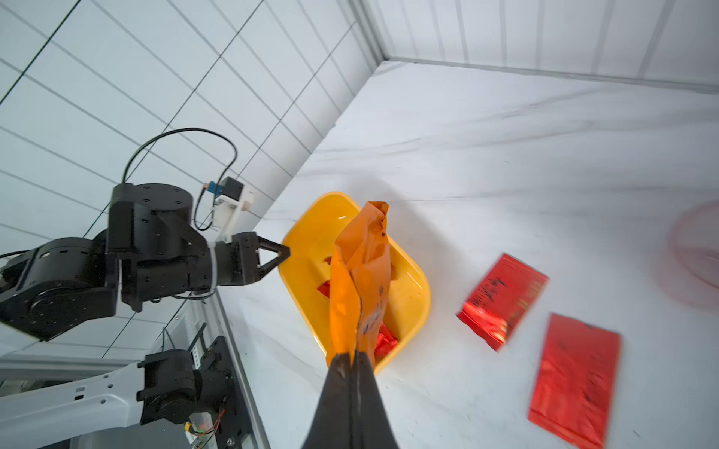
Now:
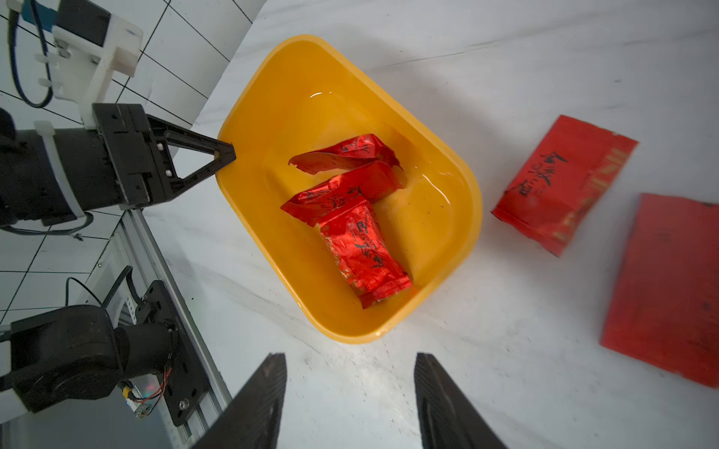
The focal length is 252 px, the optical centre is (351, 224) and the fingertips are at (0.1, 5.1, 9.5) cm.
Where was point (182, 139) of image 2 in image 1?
[265, 245]
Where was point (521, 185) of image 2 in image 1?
[474, 298]
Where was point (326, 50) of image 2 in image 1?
[349, 201]
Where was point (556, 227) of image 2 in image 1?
[496, 330]
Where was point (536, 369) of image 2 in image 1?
[487, 434]
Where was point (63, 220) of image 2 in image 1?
[204, 291]
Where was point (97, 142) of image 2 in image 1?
[230, 250]
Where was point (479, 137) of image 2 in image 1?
[452, 260]
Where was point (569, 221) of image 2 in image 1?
[503, 327]
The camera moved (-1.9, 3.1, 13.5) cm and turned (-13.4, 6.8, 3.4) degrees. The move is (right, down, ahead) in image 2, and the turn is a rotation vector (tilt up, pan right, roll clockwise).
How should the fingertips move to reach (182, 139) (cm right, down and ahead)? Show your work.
In image 1: (265, 245)
Lens distortion: small, but non-square pixels can throw off triangulation
Estimated depth ≈ 22.0 cm
Right of the camera ≈ -14.8 cm
Down from the camera ≈ -7.0 cm
Offset = (right, down, depth) − fingertips = (-14.8, -7.0, 22.0) − (0.1, 5.1, 9.5) = (-14.9, -12.1, 12.5) cm
Between the fingers? no
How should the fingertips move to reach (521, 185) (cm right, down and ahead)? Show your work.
In image 1: (474, 298)
Lens distortion: small
Corrected for the turn = (474, 298) rotated by (13.4, -6.8, -3.4) degrees = (437, 229)
Shift in x = 437 − 521 = -84 px
Pixels from centre = 437 − 351 = 86 px
Depth = (focal length × move right − pixels from centre × move ahead) / shift = (252 × (-1.9) − 86 × 13.5) / (-84) = (-478.8 − 1161) / (-84) = -1639.8 / (-84) = 19.5 cm
Right of the camera ≈ 13.2 cm
Down from the camera ≈ -2.8 cm
Offset = (right, down, depth) − fingertips = (13.2, -2.8, 19.5) − (0.1, 5.1, 9.5) = (13.1, -7.9, 10.0) cm
Between the fingers? no
